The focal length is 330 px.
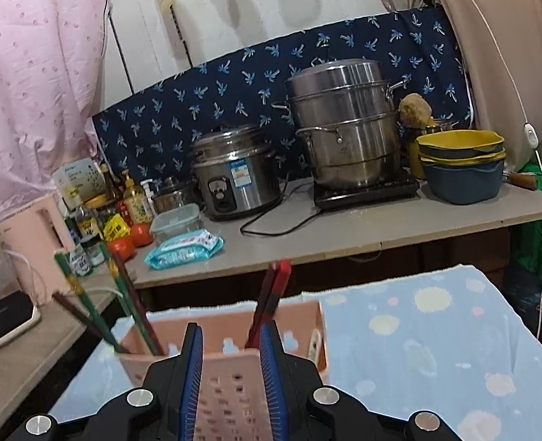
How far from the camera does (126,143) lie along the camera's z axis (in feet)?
4.18

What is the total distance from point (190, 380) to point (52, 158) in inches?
49.82

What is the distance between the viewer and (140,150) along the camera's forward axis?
1.28 m

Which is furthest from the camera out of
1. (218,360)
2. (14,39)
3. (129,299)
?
(14,39)

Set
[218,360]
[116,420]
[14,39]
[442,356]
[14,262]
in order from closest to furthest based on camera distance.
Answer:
1. [116,420]
2. [218,360]
3. [442,356]
4. [14,262]
5. [14,39]

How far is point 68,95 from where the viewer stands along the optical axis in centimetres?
104.1

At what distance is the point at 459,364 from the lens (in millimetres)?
329

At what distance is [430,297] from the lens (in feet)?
1.54

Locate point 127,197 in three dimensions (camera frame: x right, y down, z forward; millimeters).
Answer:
(-513, -91, 1132)

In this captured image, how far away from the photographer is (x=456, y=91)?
934 mm

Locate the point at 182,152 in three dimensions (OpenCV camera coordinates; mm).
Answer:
(-343, -270, 1272)

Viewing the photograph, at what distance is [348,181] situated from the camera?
2.800 ft

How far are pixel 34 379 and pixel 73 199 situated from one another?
2.390ft

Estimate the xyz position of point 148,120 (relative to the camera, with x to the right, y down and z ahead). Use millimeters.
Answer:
(-470, -402, 1224)

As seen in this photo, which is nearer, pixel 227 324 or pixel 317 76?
pixel 227 324

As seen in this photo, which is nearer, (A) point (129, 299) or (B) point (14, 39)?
(A) point (129, 299)

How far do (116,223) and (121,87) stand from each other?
0.65 m

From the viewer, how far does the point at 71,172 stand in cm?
111.0

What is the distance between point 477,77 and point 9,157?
1.52 meters

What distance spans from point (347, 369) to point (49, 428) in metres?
0.38

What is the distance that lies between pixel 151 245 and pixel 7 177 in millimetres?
517

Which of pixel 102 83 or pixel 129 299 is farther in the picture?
pixel 102 83

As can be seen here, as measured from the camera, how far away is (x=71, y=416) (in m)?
0.35
